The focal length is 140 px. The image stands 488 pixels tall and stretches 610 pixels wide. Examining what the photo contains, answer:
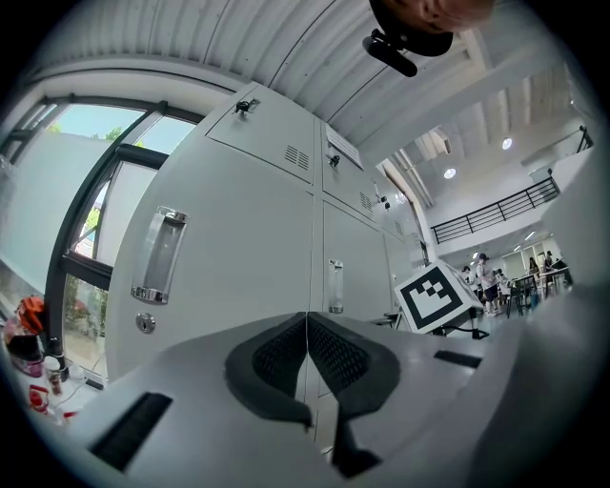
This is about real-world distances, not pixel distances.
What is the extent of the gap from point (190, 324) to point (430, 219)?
669.3cm

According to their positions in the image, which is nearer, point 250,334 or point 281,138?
point 250,334

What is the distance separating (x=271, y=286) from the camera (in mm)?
205

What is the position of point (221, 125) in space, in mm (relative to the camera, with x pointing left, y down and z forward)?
(178, -254, 232)

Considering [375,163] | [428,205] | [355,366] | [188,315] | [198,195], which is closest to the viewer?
[355,366]

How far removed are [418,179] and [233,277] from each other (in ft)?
19.253

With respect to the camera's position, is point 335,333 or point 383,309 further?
point 383,309

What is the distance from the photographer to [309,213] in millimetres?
295

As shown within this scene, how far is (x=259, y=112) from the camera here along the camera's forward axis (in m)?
0.312

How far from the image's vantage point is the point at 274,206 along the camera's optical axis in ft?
0.822

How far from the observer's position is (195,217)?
0.168 metres

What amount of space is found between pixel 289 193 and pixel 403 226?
713mm

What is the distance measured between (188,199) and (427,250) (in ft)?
19.126

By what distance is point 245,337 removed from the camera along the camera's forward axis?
0.205 ft

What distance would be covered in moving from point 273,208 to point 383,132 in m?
1.793

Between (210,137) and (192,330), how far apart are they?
321 mm

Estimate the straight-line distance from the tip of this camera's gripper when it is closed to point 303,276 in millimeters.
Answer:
133

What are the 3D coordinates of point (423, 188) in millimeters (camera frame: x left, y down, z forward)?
(-4311, -1998, 4148)

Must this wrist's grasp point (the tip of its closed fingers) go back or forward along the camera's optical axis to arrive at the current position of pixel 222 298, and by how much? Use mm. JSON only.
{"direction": "forward", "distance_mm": 51}

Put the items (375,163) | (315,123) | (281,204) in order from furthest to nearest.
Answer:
(375,163)
(315,123)
(281,204)

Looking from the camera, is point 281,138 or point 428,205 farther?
point 428,205

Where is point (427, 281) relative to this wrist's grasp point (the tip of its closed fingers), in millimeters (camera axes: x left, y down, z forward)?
(-124, -12, 14)

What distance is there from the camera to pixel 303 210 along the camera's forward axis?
29.0 centimetres

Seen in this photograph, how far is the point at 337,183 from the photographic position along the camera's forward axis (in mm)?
403

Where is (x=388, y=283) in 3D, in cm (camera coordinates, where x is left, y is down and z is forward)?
(-26.7, 12.8, 41.1)

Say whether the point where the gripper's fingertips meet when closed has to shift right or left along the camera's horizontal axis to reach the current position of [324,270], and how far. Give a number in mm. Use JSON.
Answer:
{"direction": "right", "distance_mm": 31}

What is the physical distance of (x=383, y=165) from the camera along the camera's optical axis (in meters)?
3.505
